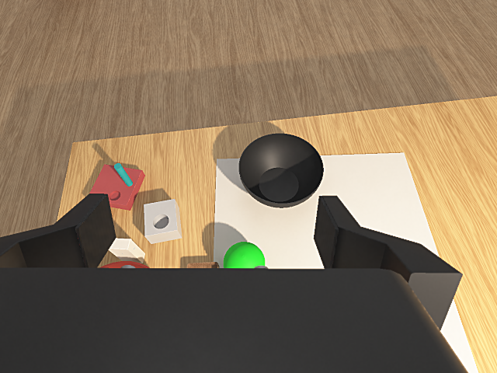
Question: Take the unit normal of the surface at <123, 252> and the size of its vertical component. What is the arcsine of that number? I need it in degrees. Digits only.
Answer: 1

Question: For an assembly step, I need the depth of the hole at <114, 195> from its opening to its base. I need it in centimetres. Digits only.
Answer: 0.6

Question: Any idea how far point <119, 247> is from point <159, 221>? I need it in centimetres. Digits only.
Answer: 9.3

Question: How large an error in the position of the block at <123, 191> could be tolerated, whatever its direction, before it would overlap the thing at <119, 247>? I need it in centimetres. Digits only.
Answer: 8.2

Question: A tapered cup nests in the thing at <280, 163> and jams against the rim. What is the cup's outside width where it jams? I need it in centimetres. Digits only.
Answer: 14.6

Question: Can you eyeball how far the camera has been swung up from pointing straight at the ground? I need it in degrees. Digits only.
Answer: 30

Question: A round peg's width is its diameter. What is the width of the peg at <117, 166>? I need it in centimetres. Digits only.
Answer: 1.2

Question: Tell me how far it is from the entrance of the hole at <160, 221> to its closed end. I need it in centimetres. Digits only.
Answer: 1.7

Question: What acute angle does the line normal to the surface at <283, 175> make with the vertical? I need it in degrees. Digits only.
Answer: 0

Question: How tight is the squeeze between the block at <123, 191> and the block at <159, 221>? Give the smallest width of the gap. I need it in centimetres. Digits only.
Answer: 3.8

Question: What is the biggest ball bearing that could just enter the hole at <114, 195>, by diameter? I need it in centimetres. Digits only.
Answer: 2.1

